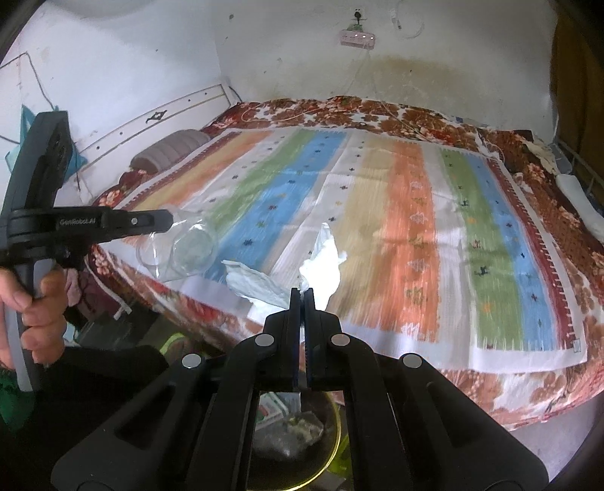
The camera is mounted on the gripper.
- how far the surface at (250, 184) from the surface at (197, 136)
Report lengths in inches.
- 25.0 in
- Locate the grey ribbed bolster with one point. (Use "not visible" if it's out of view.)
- (170, 150)
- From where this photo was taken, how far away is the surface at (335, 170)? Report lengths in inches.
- 25.4 in
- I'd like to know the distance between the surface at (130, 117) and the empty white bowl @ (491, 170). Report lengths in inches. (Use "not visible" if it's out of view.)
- not visible
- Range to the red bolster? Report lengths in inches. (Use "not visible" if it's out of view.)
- not visible
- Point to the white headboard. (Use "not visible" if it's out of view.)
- (158, 117)
